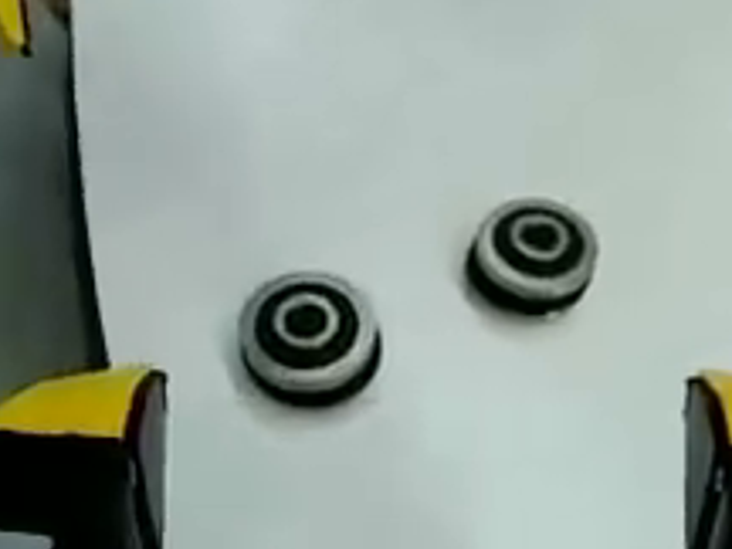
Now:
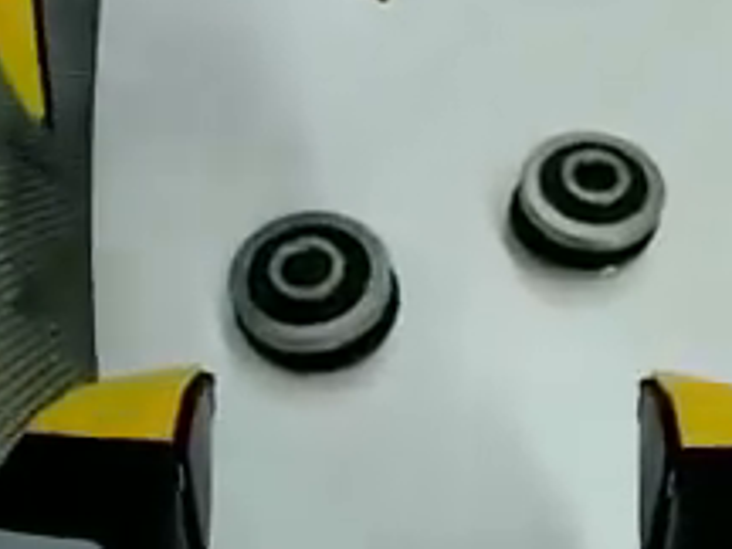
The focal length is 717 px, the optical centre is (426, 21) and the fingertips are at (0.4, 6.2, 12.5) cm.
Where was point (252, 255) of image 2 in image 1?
[257, 309]
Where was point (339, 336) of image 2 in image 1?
[335, 379]
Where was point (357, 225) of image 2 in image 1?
[344, 283]
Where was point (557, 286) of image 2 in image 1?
[509, 327]
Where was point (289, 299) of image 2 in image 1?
[292, 347]
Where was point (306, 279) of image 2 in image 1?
[305, 330]
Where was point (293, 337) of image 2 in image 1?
[295, 379]
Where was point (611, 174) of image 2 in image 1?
[553, 235]
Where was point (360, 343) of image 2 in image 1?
[351, 384]
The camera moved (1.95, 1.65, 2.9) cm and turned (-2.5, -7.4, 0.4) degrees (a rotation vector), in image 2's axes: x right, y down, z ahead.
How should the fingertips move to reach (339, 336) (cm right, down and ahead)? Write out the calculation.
Same point in image 1: (335, 379)
Lens distortion: noticeable, but triangulation still works here
Without the rotation = (335, 379) rotated by (2.5, 7.4, -0.4) degrees = (431, 338)
Shift in x = 431 - 339 = 92 px
Pixels from centre = 431 - 426 = 5 px
Depth = (focal length * move right - pixels from centre * move ahead) / shift = (717 * 1.95 - 5 * 2.9) / 92 = (1398.15 - 14.5) / 92 = 1383.65 / 92 = 15.0 cm
Right of the camera ~ -2.0 cm
Down from the camera ~ 7.2 cm
From the fingertips = (right, down, depth) - fingertips = (-2.0, 7.2, 15.0) - (0.4, 6.2, 12.5) = (-2.4, 1.0, 2.5) cm
Between the fingers? no
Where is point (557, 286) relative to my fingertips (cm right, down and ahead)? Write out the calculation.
Same point in image 1: (509, 327)
Lens distortion: noticeable, but triangulation still works here
Without the rotation = (509, 327) rotated by (2.5, 7.4, -0.4) degrees = (605, 296)
Shift in x = 605 - 557 = 48 px
Pixels from centre = 605 - 426 = 179 px
Depth = (focal length * move right - pixels from centre * move ahead) / shift = (717 * 1.95 - 179 * 2.9) / 48 = (1398.15 - 519.1) / 48 = 879.05 / 48 = 18.3 cm
Right of the camera ~ 3.6 cm
Down from the camera ~ 7.2 cm
From the fingertips = (right, down, depth) - fingertips = (3.6, 7.2, 18.3) - (0.4, 6.2, 12.5) = (3.2, 1.0, 5.8) cm
Between the fingers? no
